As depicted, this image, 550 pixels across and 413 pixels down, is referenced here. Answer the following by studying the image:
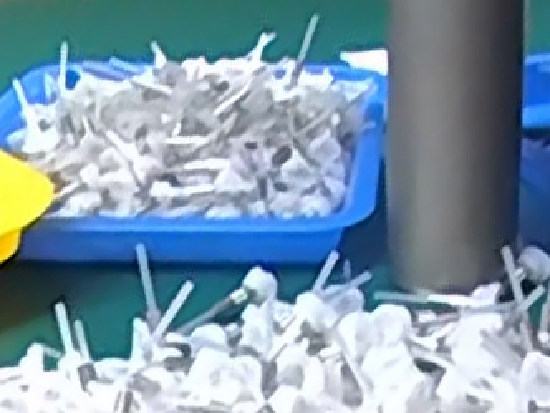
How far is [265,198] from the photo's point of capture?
0.707m

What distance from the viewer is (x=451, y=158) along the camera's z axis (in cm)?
61.6

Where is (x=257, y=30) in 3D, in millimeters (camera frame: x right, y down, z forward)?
(-11, -119, 873)

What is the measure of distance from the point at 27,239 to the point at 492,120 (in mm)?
239

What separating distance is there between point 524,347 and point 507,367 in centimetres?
4.4

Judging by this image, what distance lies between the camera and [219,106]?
2.472 feet

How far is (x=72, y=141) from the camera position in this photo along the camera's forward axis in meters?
0.741

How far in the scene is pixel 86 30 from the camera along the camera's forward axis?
931 millimetres

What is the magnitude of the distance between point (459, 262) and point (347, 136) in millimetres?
171

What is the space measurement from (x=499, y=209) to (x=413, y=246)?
0.152ft

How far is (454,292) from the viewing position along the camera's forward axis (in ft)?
1.990

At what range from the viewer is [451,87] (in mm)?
603

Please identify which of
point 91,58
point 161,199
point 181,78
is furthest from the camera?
point 91,58

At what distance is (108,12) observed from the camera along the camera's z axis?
91.8 cm

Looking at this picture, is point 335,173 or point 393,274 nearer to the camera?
point 393,274

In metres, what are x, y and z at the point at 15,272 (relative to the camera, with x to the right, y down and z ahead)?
(-0.128, 0.033, 0.646)

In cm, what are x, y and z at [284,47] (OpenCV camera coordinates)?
(0.7, -10.8, 86.7)

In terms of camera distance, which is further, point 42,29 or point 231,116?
point 42,29

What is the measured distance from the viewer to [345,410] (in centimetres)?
44.6

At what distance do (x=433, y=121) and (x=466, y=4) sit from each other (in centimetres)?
6.0

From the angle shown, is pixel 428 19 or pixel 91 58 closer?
pixel 428 19

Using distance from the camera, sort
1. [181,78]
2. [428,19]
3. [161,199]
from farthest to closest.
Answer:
[181,78] > [161,199] > [428,19]

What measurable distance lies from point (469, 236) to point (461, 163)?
0.121ft
